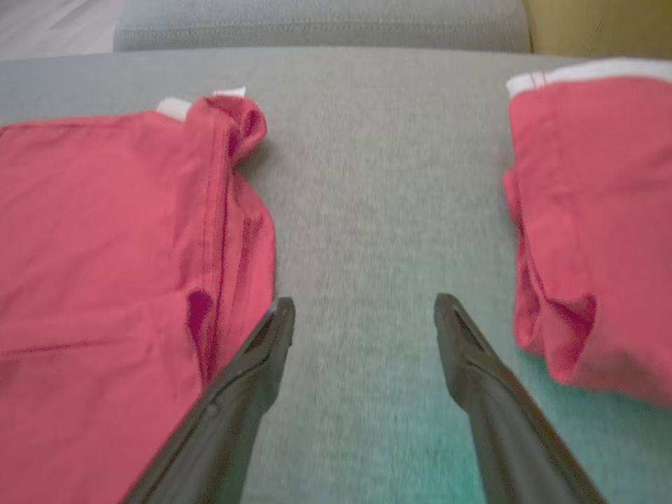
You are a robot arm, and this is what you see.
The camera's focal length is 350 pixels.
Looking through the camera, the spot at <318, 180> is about 0.176 metres away.
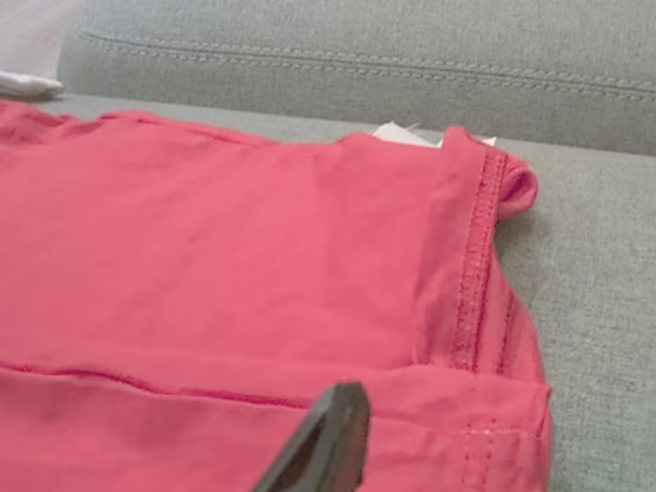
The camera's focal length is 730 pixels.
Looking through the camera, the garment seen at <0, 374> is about 0.186 metres away.
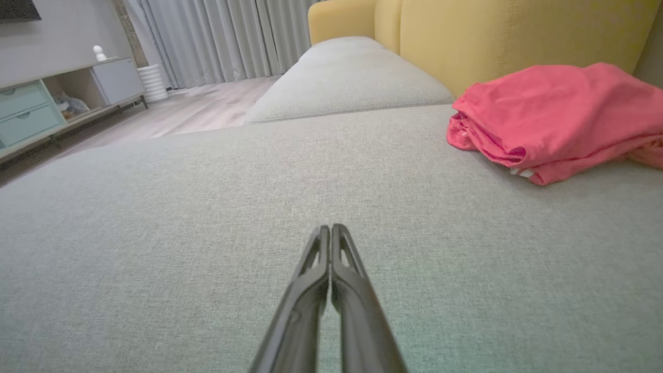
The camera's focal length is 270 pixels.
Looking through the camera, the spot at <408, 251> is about 0.192 metres away.
